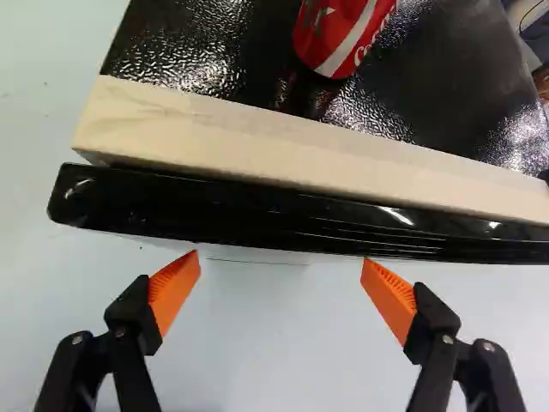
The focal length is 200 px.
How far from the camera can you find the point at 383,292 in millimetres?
148

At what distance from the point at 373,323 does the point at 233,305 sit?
67.4 cm

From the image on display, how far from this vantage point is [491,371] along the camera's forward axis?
0.284 ft

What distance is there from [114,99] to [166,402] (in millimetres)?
984

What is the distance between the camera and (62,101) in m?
0.816

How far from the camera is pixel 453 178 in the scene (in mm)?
180

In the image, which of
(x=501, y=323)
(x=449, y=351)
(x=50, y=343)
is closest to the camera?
(x=449, y=351)

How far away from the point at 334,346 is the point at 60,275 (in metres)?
1.087

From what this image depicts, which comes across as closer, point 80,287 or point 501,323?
point 80,287

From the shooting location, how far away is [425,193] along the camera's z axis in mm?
168

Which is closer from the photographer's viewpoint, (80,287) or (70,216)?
(70,216)

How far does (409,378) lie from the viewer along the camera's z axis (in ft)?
3.205

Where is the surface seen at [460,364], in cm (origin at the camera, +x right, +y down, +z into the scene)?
(8.9, 7.4, 10.0)

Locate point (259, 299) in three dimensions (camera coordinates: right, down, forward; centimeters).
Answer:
(-9.9, 35.9, 87.9)

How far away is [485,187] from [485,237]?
0.047 m

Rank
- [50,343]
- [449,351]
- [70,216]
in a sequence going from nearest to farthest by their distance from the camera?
1. [449,351]
2. [70,216]
3. [50,343]

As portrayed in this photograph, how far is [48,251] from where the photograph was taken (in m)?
0.683

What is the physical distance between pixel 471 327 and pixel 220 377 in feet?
4.351

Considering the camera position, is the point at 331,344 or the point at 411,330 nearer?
the point at 411,330

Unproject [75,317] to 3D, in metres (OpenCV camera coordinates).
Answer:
(-0.684, 0.333, 0.660)

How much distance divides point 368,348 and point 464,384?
1056 millimetres

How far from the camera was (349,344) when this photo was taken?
0.939 metres

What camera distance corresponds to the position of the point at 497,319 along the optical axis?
117.0cm
